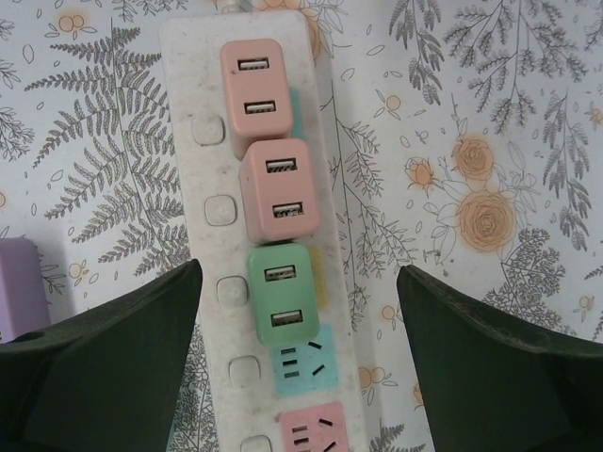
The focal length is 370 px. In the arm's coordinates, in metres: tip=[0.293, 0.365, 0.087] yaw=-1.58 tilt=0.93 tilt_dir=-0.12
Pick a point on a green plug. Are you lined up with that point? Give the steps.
Green plug: at (284, 292)
Where the gripper would land, going straight down: (299, 272)
Gap right in the picture ~ -0.006 m
Gap up in the picture ~ -0.008 m
Picture right, in the arm's axes = (cos(yaw), sin(yaw)) = (cos(-1.58), sin(-1.58)) = (-0.009, -1.000)
Picture up, in the arm's axes = (-sin(yaw), cos(yaw)) = (1.000, -0.009)
Move = gap right * picture right + gap up * picture up = -0.006 * (-0.009, -1.000) + (-0.008) * (1.000, -0.009) = (-0.008, 0.006) m
New position = tip + move = (0.293, 0.365) + (-0.008, 0.006) = (0.285, 0.371) m
Length of the move = sqrt((-0.008)**2 + 0.006**2) = 0.010 m
Lined up (within 0.02 m)? 0.010 < 0.02, so yes
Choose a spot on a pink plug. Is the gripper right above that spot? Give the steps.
Pink plug: at (254, 89)
Where the gripper would land, going straight down: (299, 272)
Gap right in the picture ~ -0.018 m
Gap up in the picture ~ 0.073 m
Picture right, in the arm's axes = (cos(yaw), sin(yaw)) = (cos(-1.58), sin(-1.58)) = (-0.009, -1.000)
Picture up, in the arm's axes = (-sin(yaw), cos(yaw)) = (1.000, -0.009)
Move = gap right * picture right + gap up * picture up = -0.018 * (-0.009, -1.000) + 0.073 * (1.000, -0.009) = (0.073, 0.017) m
New position = tip + move = (0.293, 0.365) + (0.073, 0.017) = (0.366, 0.382) m
Length of the move = sqrt(0.073**2 + 0.017**2) = 0.075 m
Lined up (within 0.02 m)? 0.075 >= 0.02, so no
